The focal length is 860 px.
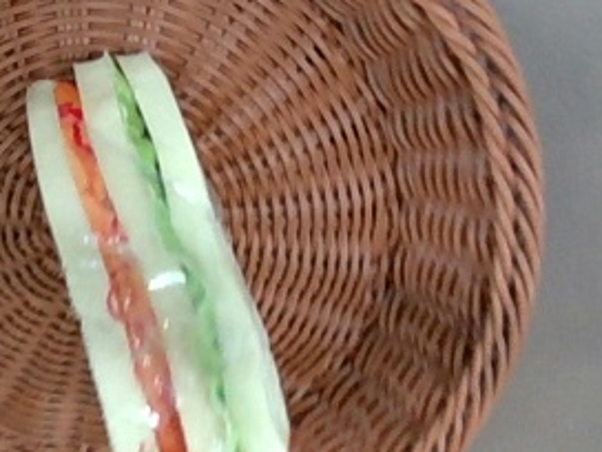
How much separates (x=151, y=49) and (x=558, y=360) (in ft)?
0.68

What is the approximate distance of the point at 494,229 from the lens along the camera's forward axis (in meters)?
0.29

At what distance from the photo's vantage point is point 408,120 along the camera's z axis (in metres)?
0.30

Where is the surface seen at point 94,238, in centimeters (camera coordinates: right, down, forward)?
(-6.3, 0.4, 25.7)

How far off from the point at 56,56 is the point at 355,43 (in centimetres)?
10.4

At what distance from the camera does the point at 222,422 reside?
0.813ft

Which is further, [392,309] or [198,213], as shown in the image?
[392,309]

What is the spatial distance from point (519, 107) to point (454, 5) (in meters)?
0.04

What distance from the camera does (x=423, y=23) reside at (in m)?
0.27

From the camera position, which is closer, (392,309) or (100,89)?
(100,89)

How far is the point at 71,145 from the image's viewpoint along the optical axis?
0.874 feet

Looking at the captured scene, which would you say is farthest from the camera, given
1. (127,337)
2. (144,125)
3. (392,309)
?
(392,309)

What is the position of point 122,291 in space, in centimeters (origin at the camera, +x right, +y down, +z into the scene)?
(-5.3, 1.9, 25.2)

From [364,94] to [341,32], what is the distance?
0.078 feet

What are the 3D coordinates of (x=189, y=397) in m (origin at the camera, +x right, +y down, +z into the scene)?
(-0.033, 0.049, 0.247)

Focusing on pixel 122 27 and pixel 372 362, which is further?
pixel 372 362

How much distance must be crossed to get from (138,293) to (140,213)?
2.5cm

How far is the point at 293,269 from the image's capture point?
328mm

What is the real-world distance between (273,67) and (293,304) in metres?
0.09

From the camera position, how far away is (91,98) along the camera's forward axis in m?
0.27

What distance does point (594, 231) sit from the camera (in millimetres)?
349

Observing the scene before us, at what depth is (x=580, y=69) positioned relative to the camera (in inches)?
12.82

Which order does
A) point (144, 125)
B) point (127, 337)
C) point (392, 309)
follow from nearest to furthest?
point (127, 337) → point (144, 125) → point (392, 309)
